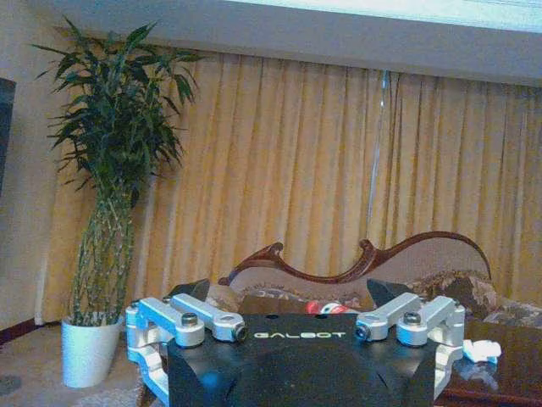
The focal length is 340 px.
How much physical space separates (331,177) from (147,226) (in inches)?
58.49

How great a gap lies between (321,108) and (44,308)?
265.7 cm

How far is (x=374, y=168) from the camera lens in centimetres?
262.5

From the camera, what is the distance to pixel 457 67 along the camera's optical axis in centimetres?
245.2

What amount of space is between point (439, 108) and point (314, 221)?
1.368m

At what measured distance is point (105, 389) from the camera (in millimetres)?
1798

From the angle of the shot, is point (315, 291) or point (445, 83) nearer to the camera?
point (315, 291)

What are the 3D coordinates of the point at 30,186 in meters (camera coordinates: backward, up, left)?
(-2.360, 0.151, 1.732)

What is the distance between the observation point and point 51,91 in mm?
2287

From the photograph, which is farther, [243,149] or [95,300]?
[243,149]

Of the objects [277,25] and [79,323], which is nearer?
[79,323]

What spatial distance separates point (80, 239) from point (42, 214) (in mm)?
323

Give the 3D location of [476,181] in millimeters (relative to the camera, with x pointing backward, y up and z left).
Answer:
(-2646, 216, -1628)

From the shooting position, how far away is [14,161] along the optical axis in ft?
7.211

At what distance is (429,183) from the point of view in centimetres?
264.9

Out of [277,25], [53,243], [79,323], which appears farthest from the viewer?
[53,243]

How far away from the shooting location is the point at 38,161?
7.902ft

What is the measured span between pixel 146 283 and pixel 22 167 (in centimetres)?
117.7

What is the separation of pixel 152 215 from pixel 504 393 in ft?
8.108

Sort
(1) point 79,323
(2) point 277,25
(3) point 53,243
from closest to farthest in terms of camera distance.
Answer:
(1) point 79,323 → (2) point 277,25 → (3) point 53,243

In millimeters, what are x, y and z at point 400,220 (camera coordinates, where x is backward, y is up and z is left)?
(-2630, -102, -1013)

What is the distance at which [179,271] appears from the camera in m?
2.593

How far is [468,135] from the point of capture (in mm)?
2666
